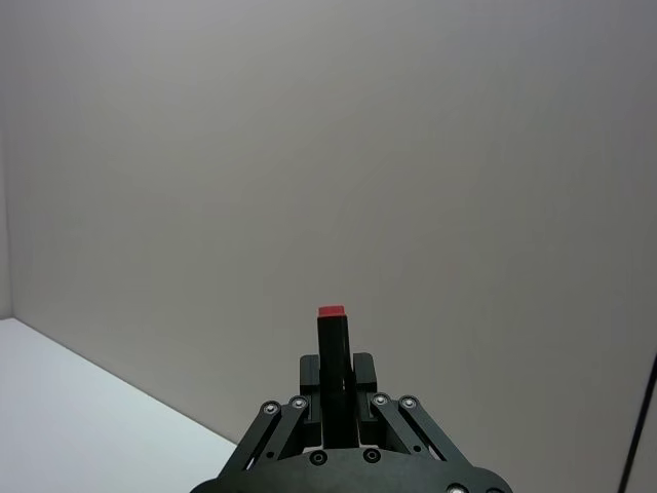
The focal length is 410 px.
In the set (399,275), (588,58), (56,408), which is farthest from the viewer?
(56,408)

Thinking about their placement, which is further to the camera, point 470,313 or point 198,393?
point 198,393

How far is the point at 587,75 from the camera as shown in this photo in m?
0.28

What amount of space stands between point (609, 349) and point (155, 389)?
0.54 meters

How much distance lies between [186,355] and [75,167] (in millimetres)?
337

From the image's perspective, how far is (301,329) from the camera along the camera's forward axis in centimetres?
43.6

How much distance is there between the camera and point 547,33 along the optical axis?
0.29m

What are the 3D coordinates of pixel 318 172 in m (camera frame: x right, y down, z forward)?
(-0.007, -0.074, 0.402)

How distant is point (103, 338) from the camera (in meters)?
0.62

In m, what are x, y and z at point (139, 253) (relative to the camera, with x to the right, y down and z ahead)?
(-0.258, 0.009, 0.556)

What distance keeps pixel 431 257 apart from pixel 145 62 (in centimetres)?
42.5

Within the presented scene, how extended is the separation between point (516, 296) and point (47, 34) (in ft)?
2.38

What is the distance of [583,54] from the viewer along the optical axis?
28.4 centimetres

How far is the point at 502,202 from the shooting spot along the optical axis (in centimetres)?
32.1

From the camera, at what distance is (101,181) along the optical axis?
579 mm

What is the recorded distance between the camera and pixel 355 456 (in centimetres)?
10.6

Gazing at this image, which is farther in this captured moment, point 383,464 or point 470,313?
point 470,313

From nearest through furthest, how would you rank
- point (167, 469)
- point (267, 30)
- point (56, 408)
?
1. point (267, 30)
2. point (167, 469)
3. point (56, 408)

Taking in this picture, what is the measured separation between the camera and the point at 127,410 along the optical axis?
537 millimetres

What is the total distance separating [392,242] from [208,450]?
0.34 meters

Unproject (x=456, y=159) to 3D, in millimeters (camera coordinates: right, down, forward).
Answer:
(108, -73, 335)

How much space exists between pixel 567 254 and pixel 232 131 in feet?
1.14

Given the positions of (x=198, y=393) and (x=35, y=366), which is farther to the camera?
(x=35, y=366)
